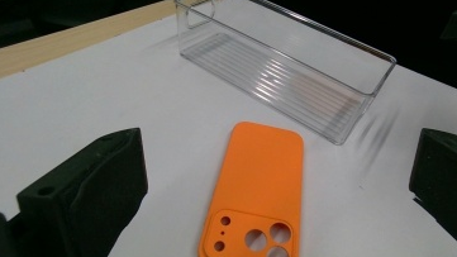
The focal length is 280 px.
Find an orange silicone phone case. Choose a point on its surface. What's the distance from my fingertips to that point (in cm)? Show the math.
Where the fingertips would meet: pixel (284, 156), depth ≈ 11.4 cm
Orange silicone phone case: pixel (250, 236), depth ≈ 21.9 cm
Ahead = object depth - fingertip depth = 21.9 - 11.4 = 10.5 cm
Right of the fingertips ≈ -1.8 cm
Down from the fingertips ≈ 7.1 cm
Straight-line distance = √(ahead² + right² + down²) = √(10.5² + (-1.8)² + 7.1²) = 12.8 cm
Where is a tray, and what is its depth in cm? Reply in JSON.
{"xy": [303, 67], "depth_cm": 27.3}
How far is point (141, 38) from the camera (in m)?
0.395
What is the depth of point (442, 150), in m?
0.076
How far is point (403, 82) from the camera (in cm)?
41.8
